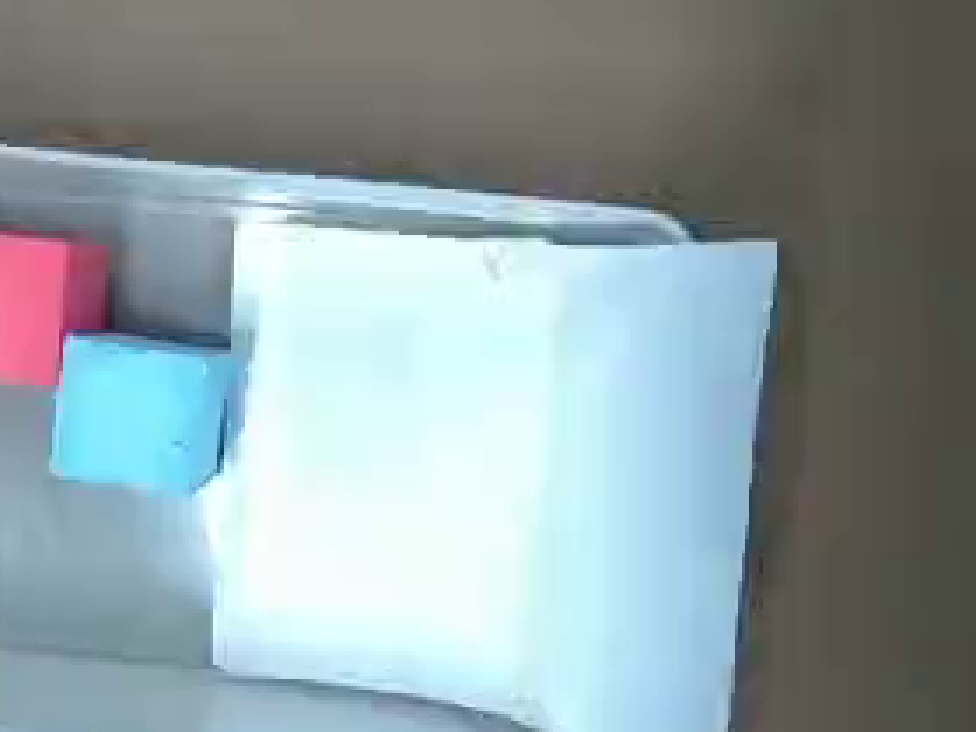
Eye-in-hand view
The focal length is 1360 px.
The width of the blue block is 7.0cm.
